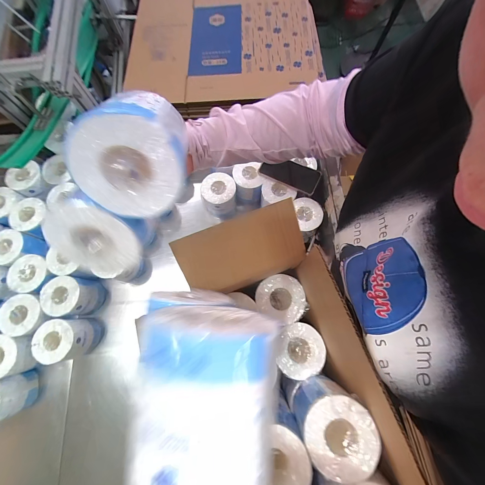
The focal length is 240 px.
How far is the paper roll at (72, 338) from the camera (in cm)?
61.5
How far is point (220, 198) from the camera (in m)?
0.674
